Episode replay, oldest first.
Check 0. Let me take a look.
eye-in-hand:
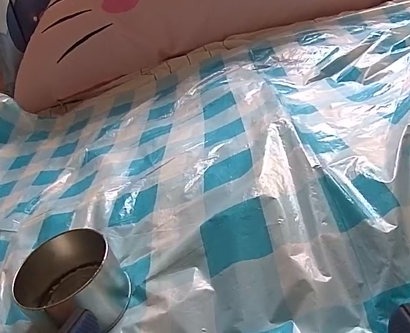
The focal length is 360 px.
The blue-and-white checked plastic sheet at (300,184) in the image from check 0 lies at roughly eleven inches from the camera.
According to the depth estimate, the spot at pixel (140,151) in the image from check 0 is twenty-one inches from the camera.
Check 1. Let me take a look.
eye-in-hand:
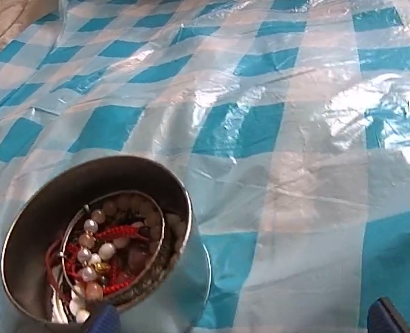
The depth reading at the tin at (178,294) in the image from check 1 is six inches.
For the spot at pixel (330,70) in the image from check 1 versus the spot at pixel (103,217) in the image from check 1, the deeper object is the spot at pixel (330,70) in the image from check 1.
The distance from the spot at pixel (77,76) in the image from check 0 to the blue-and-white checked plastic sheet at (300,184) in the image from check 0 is thirty-one inches.
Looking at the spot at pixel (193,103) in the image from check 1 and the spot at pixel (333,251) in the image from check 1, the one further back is the spot at pixel (193,103) in the image from check 1.
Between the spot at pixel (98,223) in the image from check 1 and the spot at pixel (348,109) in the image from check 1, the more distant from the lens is the spot at pixel (348,109) in the image from check 1.
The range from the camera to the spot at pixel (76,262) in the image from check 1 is seven inches.
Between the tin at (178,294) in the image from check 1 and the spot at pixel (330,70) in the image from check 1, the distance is nine inches.
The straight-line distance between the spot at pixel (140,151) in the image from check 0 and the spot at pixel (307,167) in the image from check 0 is twelve inches.
